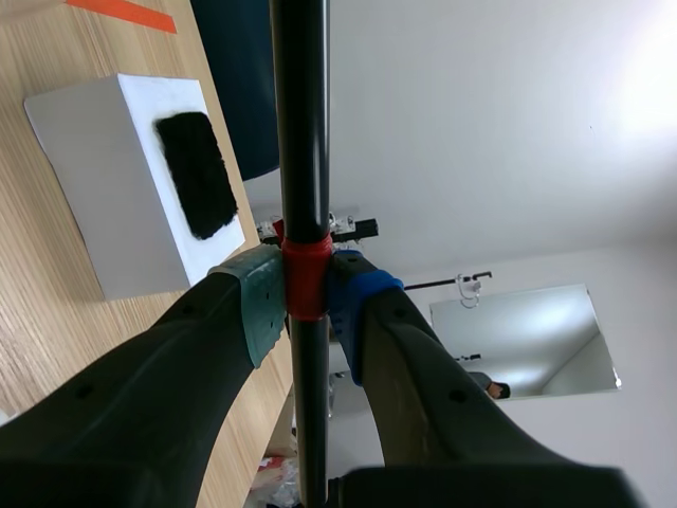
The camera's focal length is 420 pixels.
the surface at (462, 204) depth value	2098 millimetres
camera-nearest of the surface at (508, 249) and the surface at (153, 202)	the surface at (153, 202)
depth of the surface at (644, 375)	2169 millimetres
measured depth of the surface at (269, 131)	655 millimetres
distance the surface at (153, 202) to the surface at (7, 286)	100 millimetres
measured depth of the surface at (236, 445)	487 millimetres
